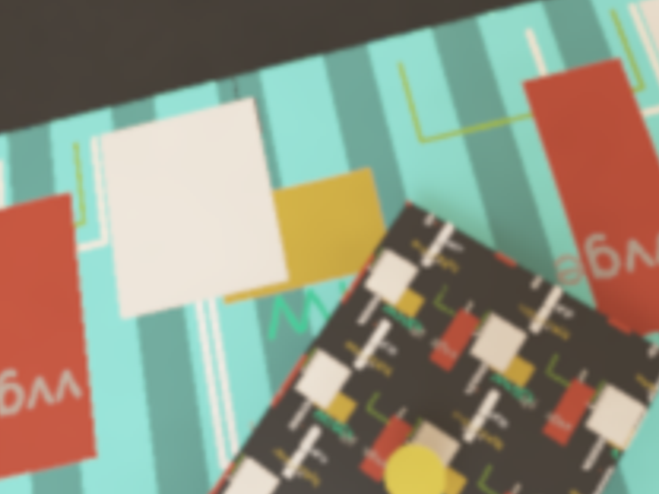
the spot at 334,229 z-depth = 30.0 cm
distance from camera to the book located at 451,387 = 25.2 cm
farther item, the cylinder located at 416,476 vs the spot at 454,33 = the spot at 454,33
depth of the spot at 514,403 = 24.7 cm
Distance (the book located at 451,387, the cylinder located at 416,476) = 4.3 cm
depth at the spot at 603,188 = 29.0 cm
